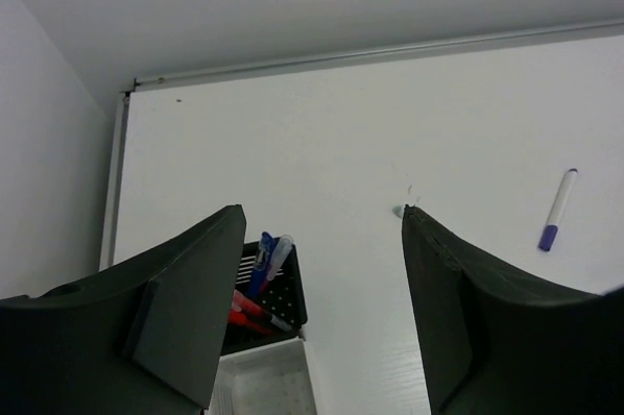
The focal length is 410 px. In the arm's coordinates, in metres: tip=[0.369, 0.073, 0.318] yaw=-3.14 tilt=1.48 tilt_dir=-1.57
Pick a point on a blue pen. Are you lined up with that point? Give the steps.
Blue pen: pixel (265, 247)
Spot straight below the gripper: (338, 363)
Gap right in the image ≈ -0.058 m
Gap up in the image ≈ 0.070 m
Image right, in the arm's axes = (cos(yaw), sin(yaw)) = (cos(-3.14), sin(-3.14)) = (-1.000, -0.002)
Image up, in the arm's axes = (-sin(yaw), cos(yaw)) = (0.002, -1.000)
Move = gap right × image right + gap up × image up = -0.058 × (-1.000, -0.002) + 0.070 × (0.002, -1.000) = (0.058, -0.070) m
New position = tip + move = (0.369, 0.073) + (0.058, -0.070) = (0.427, 0.003) m
Distance to move = √(0.058² + (-0.070)²) = 0.091 m
Lined up (within 0.02 m)? 0.091 ≥ 0.02, so no
